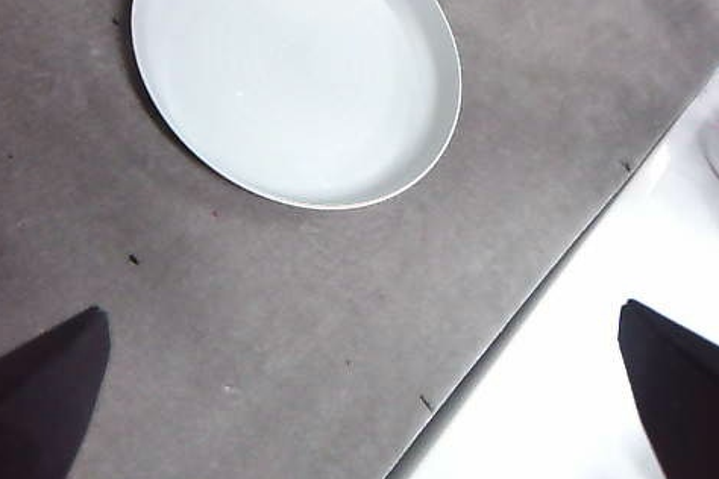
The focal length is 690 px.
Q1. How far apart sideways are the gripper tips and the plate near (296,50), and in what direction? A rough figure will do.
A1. 40 millimetres to the left

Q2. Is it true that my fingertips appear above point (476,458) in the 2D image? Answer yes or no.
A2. Yes

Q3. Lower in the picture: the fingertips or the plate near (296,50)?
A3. The fingertips

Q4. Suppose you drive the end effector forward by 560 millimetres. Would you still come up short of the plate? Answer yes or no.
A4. No

